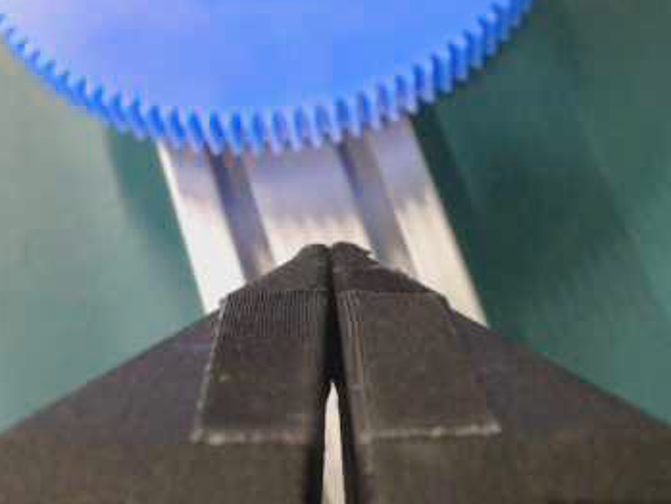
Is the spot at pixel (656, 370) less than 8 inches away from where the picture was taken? No
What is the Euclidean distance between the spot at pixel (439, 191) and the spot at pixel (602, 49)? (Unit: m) About 0.059 meters
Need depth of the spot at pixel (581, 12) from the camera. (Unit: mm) About 333 millimeters
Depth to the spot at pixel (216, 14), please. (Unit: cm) About 28.1 centimeters
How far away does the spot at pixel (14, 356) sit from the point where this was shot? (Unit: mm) About 309 millimeters
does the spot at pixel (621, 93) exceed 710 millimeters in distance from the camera No
